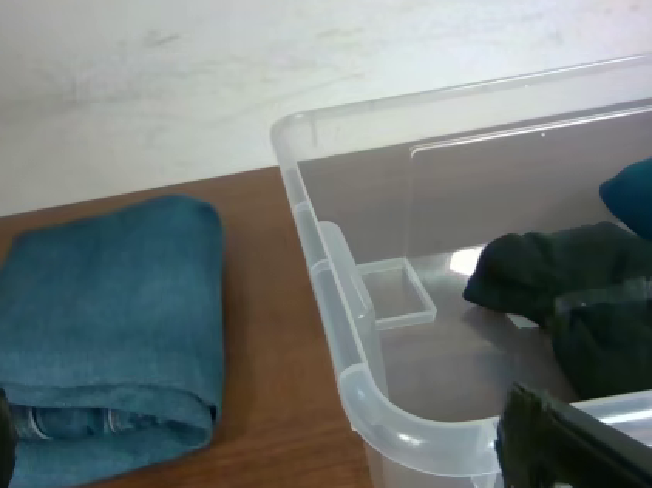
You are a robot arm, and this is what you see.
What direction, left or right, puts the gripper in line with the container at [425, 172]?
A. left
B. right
B
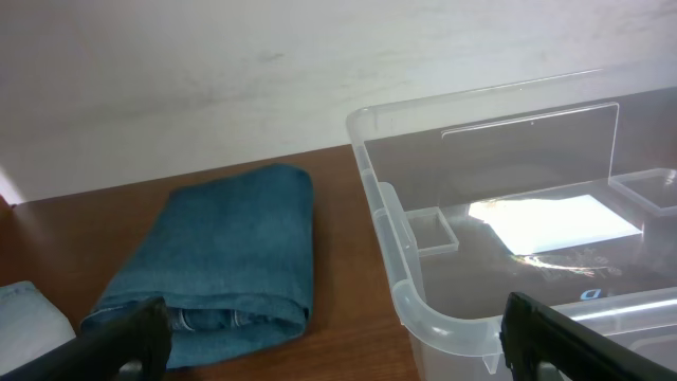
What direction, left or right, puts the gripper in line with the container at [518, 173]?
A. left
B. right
B
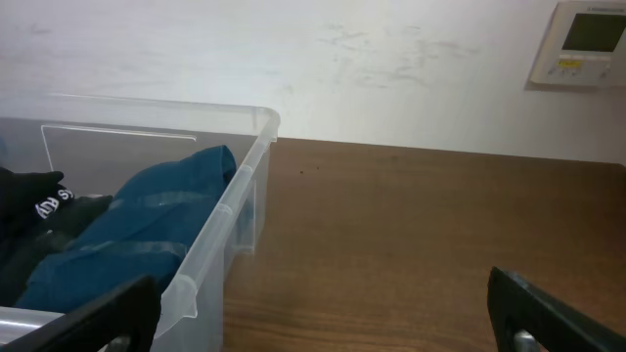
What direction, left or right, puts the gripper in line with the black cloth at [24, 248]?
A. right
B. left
B
